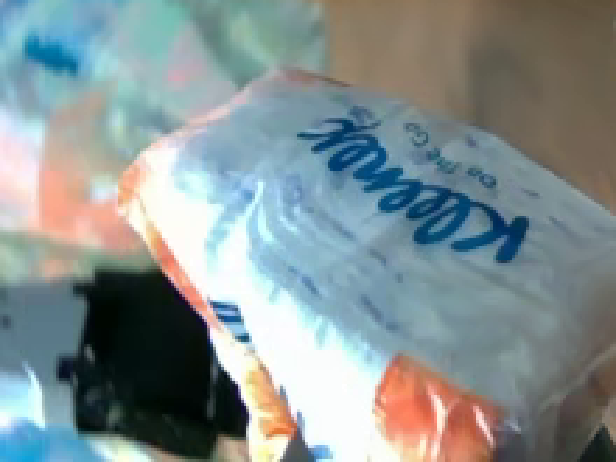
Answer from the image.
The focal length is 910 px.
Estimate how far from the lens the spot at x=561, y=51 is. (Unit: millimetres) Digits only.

366

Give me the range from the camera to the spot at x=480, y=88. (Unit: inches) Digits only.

17.9

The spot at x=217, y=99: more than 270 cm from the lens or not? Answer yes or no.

No.

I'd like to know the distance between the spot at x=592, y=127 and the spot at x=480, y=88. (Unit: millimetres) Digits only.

129

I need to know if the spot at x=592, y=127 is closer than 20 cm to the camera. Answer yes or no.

No.

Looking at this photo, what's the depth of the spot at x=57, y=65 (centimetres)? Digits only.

107.7

